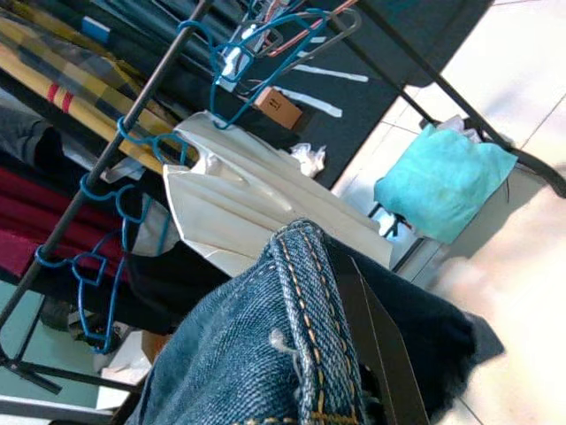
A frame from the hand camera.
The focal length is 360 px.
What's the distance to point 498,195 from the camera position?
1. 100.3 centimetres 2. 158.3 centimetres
1
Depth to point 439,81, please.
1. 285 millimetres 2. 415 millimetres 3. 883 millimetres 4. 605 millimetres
3
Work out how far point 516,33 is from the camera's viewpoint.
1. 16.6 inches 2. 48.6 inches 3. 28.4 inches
2
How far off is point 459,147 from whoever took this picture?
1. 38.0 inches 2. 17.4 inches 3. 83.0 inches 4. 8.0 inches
1
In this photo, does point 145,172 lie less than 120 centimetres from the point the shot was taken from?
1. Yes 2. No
1
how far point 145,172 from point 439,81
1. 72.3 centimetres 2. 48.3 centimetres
1
